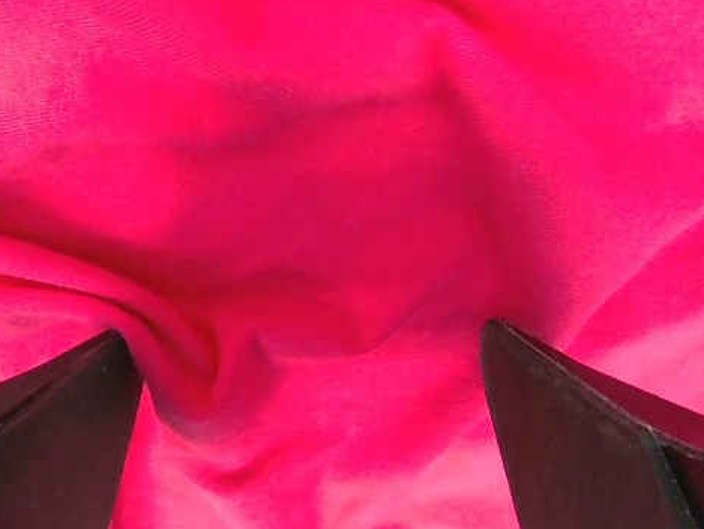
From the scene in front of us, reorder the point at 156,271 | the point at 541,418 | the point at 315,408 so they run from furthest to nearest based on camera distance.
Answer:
the point at 315,408 > the point at 156,271 > the point at 541,418

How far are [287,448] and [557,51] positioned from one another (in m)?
0.120

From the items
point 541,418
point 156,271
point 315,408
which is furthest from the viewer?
point 315,408

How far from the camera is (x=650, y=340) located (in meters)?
0.154

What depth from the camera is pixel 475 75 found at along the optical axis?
114 millimetres

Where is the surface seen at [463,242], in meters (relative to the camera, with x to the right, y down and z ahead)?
(0.025, -0.005, 0.137)

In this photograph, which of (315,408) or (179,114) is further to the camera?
(315,408)

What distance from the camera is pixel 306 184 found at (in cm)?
12.6

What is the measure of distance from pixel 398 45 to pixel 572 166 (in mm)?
44

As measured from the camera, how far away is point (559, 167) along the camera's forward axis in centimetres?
12.3

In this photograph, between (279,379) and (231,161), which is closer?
(231,161)

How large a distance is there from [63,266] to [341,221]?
62 millimetres

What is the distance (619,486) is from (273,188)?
0.083m

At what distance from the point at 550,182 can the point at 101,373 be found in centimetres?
10.0

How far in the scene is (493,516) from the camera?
192mm

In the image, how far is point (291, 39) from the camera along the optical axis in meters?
0.108

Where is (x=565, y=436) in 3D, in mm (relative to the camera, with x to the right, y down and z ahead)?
(36, 29, 101)

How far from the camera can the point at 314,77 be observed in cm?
11.2

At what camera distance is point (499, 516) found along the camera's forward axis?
7.56 inches

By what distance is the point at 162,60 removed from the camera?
0.107 meters

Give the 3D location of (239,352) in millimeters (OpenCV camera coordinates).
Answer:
(-27, 21, 139)

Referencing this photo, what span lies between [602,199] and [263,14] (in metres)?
0.078
